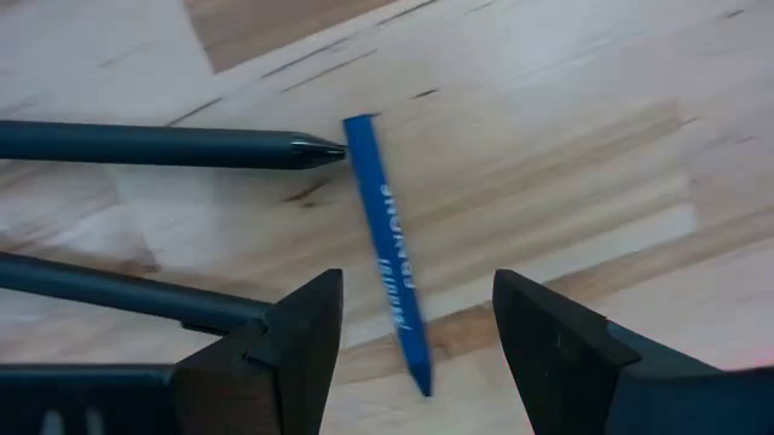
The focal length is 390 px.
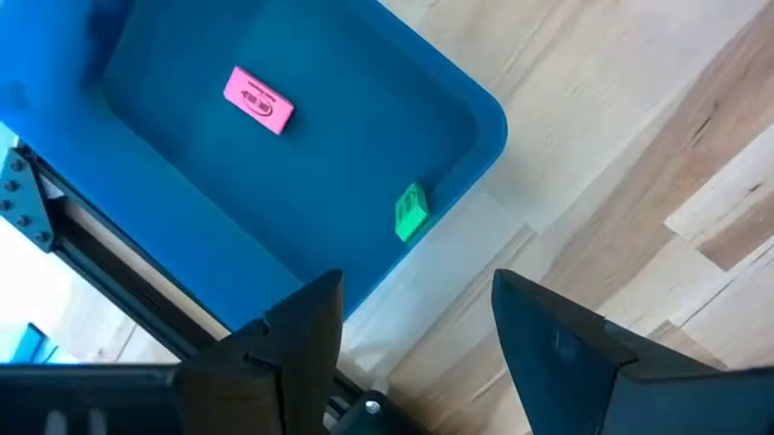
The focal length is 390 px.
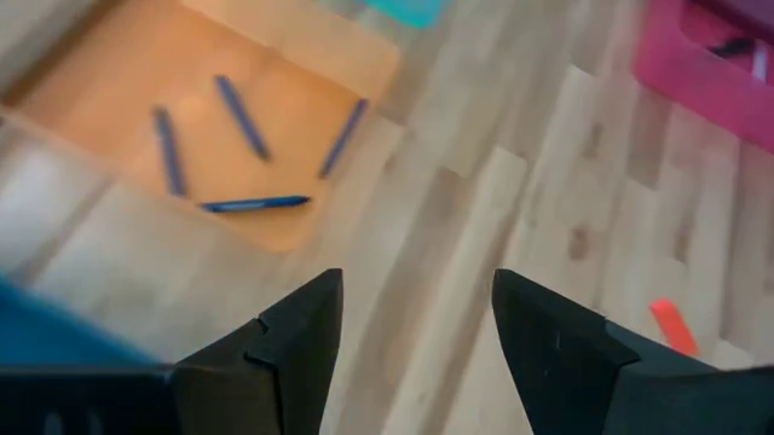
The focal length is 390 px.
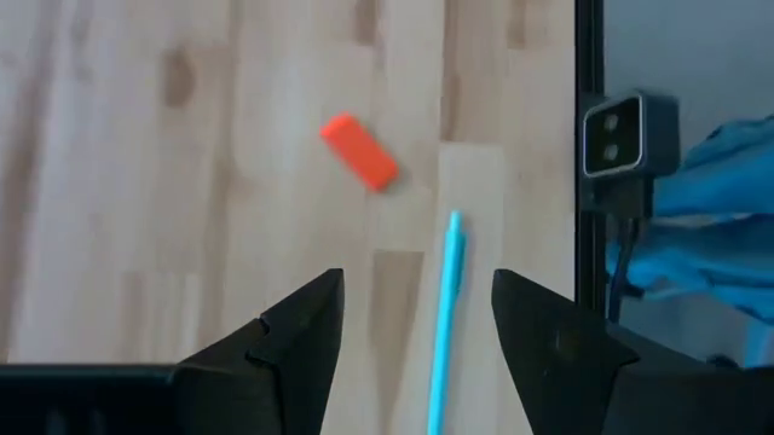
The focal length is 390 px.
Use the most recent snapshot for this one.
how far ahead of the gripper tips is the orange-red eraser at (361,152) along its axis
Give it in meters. Approx. 0.136 m
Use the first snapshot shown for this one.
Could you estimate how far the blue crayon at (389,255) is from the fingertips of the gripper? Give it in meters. Approx. 0.014 m
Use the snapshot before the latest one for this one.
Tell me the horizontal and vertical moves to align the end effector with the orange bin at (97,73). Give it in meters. 0.253 m left / 0.061 m up
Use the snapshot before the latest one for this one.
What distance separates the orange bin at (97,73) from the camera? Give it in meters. Approx. 0.321 m
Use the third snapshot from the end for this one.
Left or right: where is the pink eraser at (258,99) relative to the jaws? Left
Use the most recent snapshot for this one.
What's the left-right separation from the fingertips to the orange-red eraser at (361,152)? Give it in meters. 0.028 m left
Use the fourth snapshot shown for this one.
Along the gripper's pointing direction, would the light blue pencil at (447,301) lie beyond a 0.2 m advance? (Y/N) N
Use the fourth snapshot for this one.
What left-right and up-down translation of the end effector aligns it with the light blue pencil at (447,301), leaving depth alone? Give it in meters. 0.024 m right / 0.071 m down
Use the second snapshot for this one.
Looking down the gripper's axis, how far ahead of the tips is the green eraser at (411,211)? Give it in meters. Approx. 0.101 m
